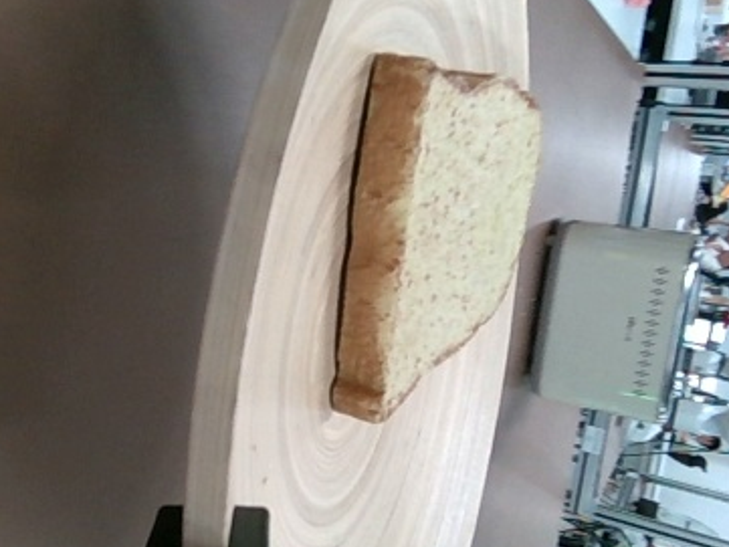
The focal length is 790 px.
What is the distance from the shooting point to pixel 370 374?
25.4 centimetres

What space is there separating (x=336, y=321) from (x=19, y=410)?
0.394 feet

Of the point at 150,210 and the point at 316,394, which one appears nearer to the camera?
the point at 316,394

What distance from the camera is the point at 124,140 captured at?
0.297m

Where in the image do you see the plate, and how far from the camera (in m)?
(303, 301), 0.223 m

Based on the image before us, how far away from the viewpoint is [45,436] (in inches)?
11.05

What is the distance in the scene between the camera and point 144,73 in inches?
11.91

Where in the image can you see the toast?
(445, 227)

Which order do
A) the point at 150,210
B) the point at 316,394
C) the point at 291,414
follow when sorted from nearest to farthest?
the point at 291,414
the point at 316,394
the point at 150,210

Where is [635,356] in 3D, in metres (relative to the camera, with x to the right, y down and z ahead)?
(0.341, 0.106, 1.051)

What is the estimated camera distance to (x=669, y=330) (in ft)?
3.370

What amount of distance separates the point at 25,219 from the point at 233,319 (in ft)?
0.519

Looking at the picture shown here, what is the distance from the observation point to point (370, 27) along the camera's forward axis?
0.226m

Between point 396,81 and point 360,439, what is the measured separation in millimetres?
129

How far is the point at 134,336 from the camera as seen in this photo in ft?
1.056

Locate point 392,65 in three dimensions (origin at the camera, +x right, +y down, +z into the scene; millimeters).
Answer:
(8, -61, 234)

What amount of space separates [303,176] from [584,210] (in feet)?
3.905

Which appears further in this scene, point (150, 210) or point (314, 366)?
point (150, 210)

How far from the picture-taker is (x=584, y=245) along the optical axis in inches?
42.32
